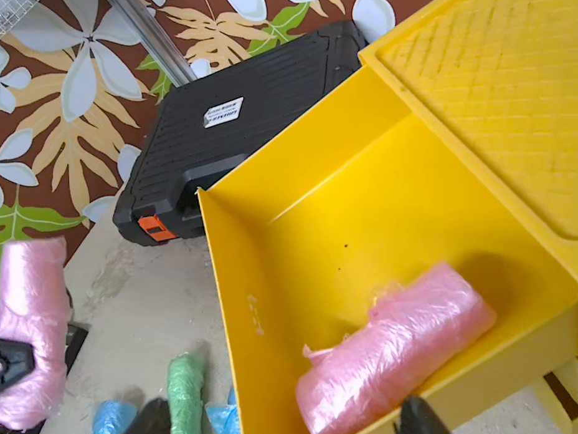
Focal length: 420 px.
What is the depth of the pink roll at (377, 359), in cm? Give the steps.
Real size ≈ 9.9 cm
Edge pixels: (300, 413), (476, 292)
Apparent size = sqrt((476 - 300)^2 + (413 - 292)^2) = 214 px
Distance = focal length * real size / apparent size = 420 * 9.9 / 214 = 19.4 cm
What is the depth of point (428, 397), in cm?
15.6
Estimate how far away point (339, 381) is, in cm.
20.2
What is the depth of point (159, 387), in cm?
48.4
